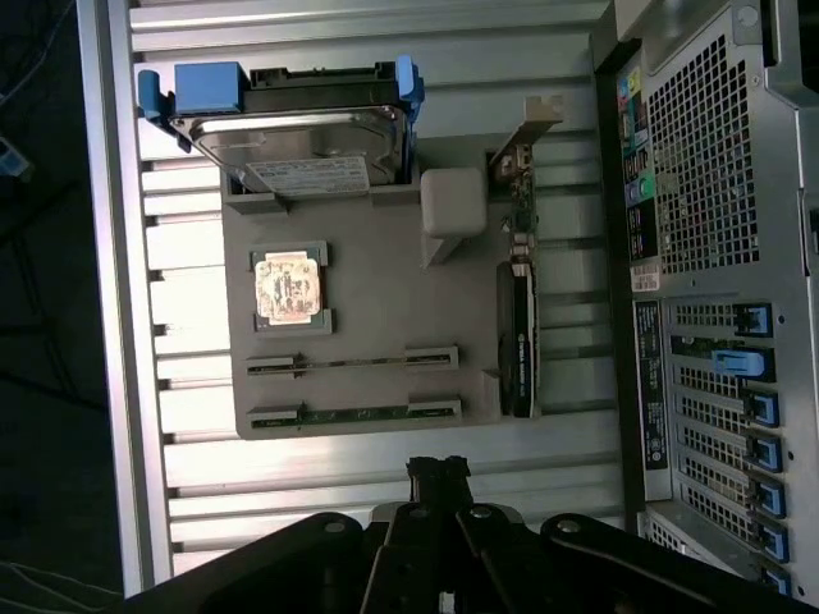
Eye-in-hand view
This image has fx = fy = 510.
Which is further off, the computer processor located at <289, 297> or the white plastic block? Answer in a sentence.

The more distant is the computer processor.

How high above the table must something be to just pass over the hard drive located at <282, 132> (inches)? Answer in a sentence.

It reaches 6.3 inches.

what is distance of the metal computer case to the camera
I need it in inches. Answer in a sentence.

Its depth is about 9.3 inches.

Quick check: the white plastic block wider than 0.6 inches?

Yep

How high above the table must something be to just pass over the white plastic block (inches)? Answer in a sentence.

Its top is 5.6 inches up.

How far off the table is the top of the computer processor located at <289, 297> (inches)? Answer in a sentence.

It reaches 0.8 inches.

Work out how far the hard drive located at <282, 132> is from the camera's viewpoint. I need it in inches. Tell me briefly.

About 8.8 inches.

